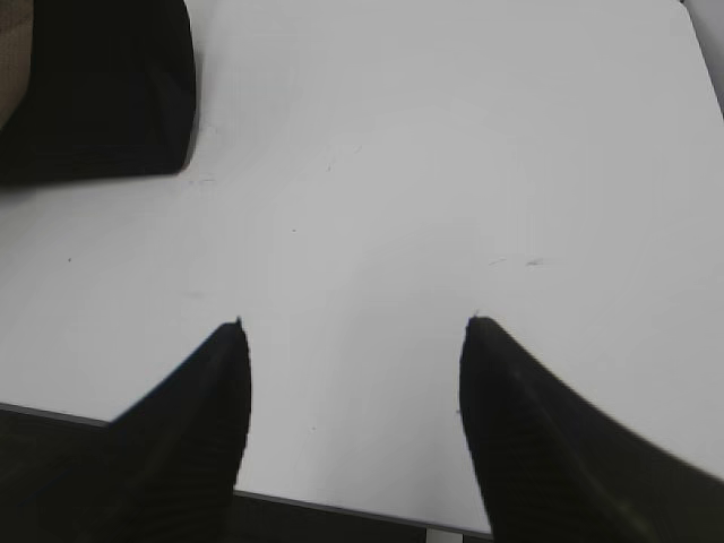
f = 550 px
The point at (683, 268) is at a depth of 0.383 m.
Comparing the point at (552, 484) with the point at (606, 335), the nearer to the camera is the point at (552, 484).
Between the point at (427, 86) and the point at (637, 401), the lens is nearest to the point at (637, 401).
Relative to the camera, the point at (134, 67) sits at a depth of 0.344 m.
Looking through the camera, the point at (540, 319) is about 0.358 m away.
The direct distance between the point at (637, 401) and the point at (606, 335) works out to 0.043 m.
